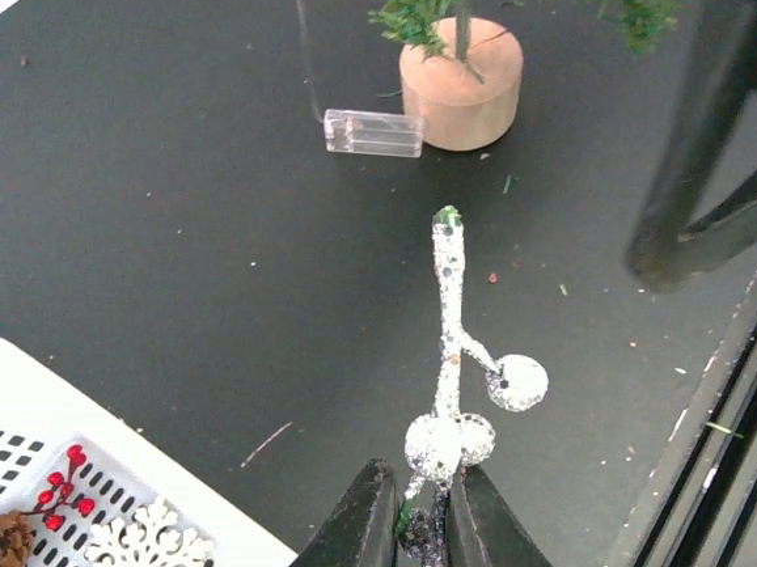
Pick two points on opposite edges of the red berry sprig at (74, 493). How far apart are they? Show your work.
Physical size: about 3.3 cm
Opposite edges: (48, 476), (94, 506)
Size in pixels = sqrt((94 - 48)^2 + (506 - 476)^2) = 55 px
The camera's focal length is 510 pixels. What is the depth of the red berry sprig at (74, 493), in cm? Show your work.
Distance from the camera = focal length * physical size / size in pixels = 510 * 3.3 / 55 = 30.6 cm
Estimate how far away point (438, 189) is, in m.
0.409
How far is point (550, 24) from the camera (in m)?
0.471
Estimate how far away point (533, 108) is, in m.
0.436
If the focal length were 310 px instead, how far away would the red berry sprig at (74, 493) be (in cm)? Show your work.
Distance from the camera = focal length * physical size / size in pixels = 310 * 3.3 / 55 = 18.6 cm
